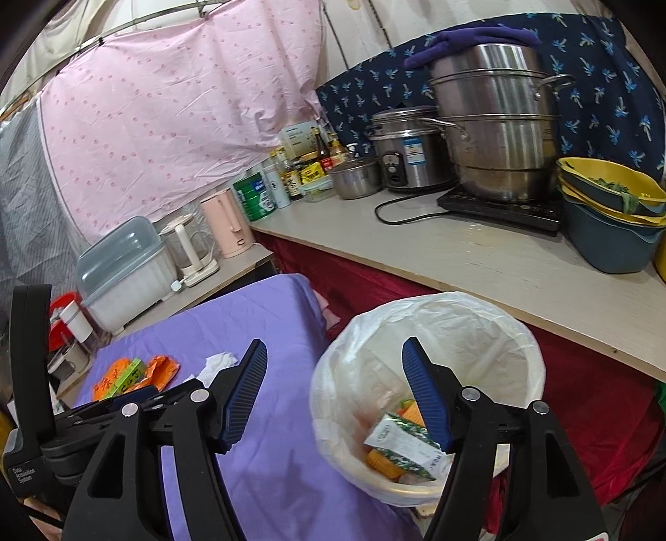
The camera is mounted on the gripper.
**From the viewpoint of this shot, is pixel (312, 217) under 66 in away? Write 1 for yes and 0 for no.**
1

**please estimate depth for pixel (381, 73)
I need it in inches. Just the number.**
29.3

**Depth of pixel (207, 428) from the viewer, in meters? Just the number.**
0.062

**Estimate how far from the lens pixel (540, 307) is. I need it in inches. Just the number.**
9.7

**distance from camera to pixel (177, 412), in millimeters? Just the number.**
62

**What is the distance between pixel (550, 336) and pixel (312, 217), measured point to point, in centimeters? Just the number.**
72.4

